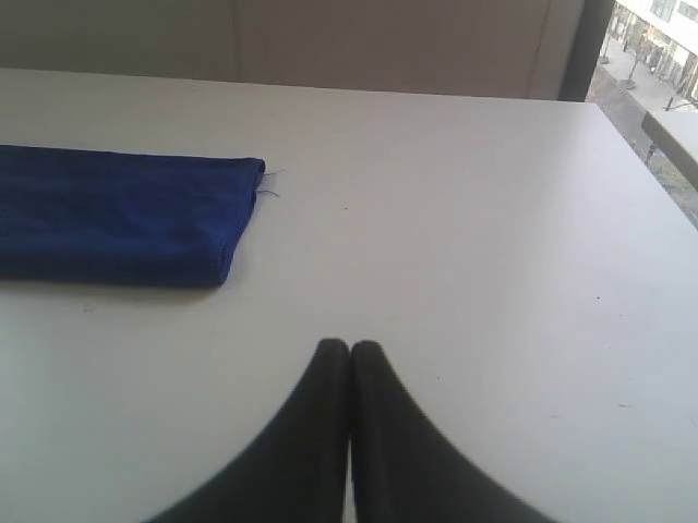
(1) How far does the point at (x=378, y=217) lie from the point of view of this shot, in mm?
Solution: 457 mm.
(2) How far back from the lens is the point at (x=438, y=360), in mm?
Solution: 330 mm.
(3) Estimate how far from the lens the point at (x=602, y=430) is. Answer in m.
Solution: 0.294 m.
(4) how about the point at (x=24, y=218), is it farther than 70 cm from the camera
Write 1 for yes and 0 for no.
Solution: 0
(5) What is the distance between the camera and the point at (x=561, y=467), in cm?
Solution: 27.5 cm.
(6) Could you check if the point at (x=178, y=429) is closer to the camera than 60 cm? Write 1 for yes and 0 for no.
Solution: 1
